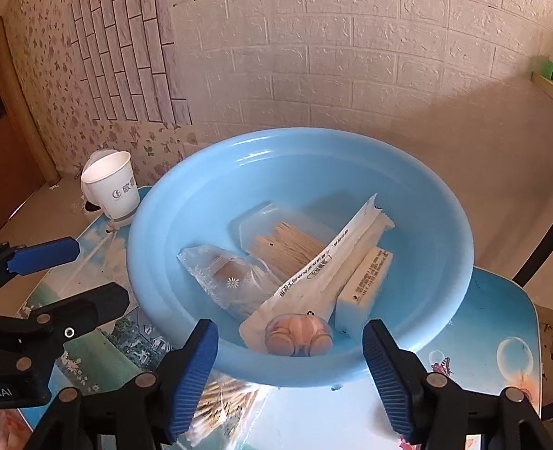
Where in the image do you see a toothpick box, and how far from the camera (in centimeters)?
[285, 245], 28.2 centimeters

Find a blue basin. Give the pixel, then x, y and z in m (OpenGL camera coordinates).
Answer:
[452,227], at (0.127, 0.001, -0.178)

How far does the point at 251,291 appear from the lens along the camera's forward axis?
0.213m

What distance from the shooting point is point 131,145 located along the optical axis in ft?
3.532

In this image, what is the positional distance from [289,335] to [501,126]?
2.037 feet

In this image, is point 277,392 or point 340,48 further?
point 340,48

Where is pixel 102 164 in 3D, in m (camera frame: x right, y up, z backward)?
(-0.242, 0.089, -0.335)

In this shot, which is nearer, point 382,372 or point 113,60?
point 382,372

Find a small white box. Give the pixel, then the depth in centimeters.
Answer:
(366, 285), 19.8 centimeters

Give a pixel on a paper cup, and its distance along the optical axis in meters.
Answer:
[113,190], 0.310 meters

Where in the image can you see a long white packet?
(336, 255)

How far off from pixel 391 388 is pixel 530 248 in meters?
0.821

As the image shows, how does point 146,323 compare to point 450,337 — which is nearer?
point 450,337

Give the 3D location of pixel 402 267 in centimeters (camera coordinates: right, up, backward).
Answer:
(10.8, -3.5, -22.4)

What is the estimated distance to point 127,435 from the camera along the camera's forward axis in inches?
1.88

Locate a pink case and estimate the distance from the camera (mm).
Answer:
(299, 335), 152 mm

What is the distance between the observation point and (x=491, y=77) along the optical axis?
0.392 m

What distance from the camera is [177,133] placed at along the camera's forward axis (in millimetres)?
916

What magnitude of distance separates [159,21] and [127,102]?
387mm

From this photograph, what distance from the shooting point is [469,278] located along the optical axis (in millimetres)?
140

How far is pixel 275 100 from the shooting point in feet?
2.234

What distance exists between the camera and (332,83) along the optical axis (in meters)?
0.586

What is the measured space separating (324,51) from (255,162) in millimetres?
421
